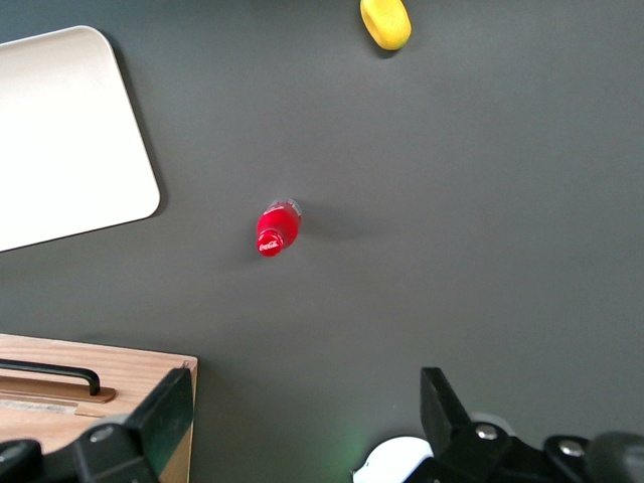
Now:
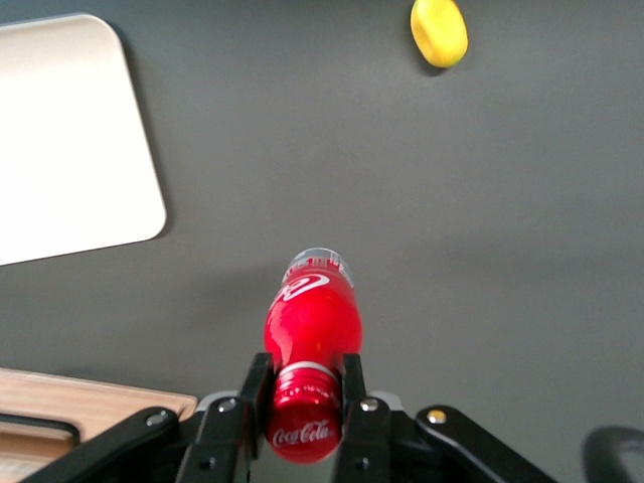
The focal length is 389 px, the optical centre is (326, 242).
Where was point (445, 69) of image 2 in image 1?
[395, 52]
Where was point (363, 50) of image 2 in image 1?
[321, 39]
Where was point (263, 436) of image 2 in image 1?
on the gripper
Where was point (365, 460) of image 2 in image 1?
on the gripper
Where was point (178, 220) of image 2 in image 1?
[171, 199]
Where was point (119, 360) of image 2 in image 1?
[128, 326]
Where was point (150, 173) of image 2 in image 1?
[144, 159]
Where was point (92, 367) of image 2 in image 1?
[105, 333]
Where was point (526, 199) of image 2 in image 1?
[480, 164]
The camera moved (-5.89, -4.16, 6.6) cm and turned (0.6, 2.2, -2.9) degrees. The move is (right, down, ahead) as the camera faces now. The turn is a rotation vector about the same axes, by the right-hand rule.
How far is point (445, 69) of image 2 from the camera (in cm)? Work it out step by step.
Match in image 1: (395, 52)
Lens distortion: small
With the camera's turn undone = (395, 52) rotated by (-0.6, -2.2, 2.9) degrees = (389, 62)
Parallax in x = 389 - 445 = -56 px
Pixels from centre = 389 - 326 = 63 px
Depth = (focal length * move right - pixels from centre * move ahead) / parallax = (389 * (-5.89) - 63 * 6.6) / (-56) = (-2291.21 - 415.8) / (-56) = -2707.01 / (-56) = 48.3 cm
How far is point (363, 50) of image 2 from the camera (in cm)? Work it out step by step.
Match in image 1: (321, 39)
Lens distortion: small
With the camera's turn undone = (321, 39) rotated by (-0.6, -2.2, 2.9) degrees = (316, 44)
Parallax in x = 316 - 363 = -47 px
Pixels from centre = 316 - 326 = -10 px
Depth = (focal length * move right - pixels from centre * move ahead) / parallax = (389 * (-5.89) - (-10) * 6.6) / (-47) = (-2291.21 - (-66)) / (-47) = -2225.21 / (-47) = 47.3 cm
